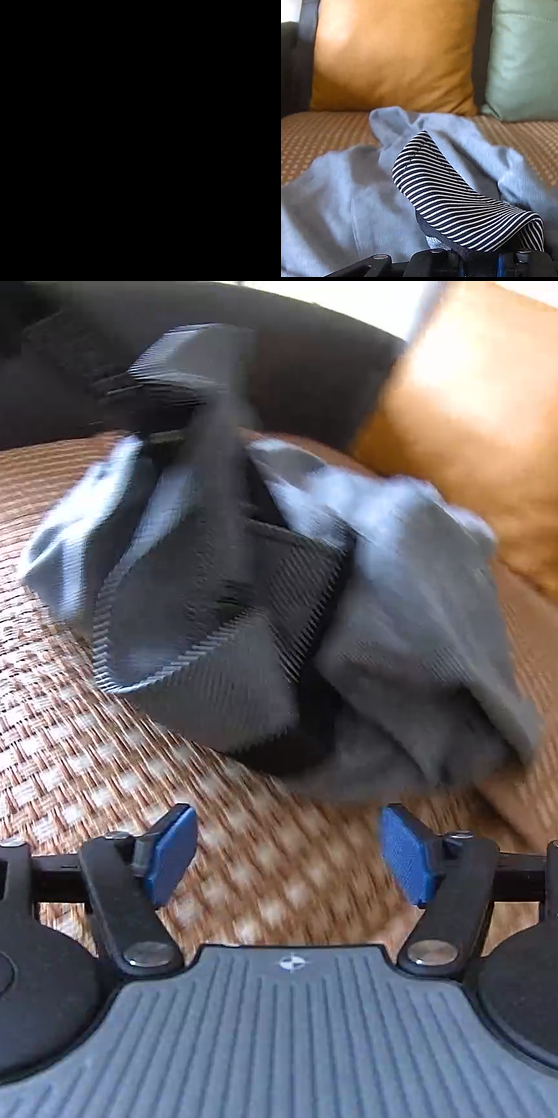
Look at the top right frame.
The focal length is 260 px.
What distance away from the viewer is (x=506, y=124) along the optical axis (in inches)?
22.41

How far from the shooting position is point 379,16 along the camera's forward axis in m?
0.521

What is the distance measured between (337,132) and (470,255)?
16.72 inches

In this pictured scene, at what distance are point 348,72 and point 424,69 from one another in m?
0.175

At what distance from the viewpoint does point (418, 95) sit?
0.576 meters

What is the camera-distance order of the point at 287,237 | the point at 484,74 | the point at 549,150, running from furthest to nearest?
1. the point at 484,74
2. the point at 549,150
3. the point at 287,237

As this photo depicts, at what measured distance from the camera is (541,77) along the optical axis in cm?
54.3

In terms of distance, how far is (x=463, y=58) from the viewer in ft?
1.841

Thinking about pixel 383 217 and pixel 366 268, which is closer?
pixel 366 268

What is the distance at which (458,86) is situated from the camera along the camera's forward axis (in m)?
0.576

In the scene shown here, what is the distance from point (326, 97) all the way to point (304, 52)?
16.9 cm

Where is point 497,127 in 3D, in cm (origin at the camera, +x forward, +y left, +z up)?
(53.9, -16.5, 2.6)

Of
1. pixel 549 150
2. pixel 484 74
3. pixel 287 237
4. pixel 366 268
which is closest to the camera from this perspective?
pixel 366 268

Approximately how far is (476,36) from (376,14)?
0.239 metres

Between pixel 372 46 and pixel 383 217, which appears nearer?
pixel 383 217

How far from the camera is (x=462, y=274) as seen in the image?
9.1 centimetres

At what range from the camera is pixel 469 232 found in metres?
0.101

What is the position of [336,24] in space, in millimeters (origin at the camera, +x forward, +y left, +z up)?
(543, 203, 265)

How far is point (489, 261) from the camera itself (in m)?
0.096

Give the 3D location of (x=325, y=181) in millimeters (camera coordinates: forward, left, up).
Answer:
(290, 113, -46)

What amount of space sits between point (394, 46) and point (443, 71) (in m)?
0.120

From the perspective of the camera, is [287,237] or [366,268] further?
[287,237]

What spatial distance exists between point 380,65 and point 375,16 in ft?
0.372
